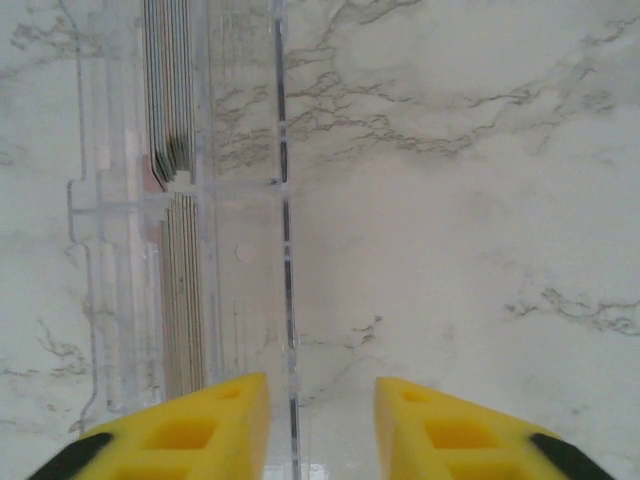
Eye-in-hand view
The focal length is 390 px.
1. Depth reading at the point at (309, 365), in cm?
19.5
2. From the camera, how far is the point at (253, 110), in cm?
19.2
3. Work out how far the point at (459, 161) is from the camera's viewpoint. (in cm)
19.3
4. What's the range from the camera to the point at (17, 346), in cm?
19.4
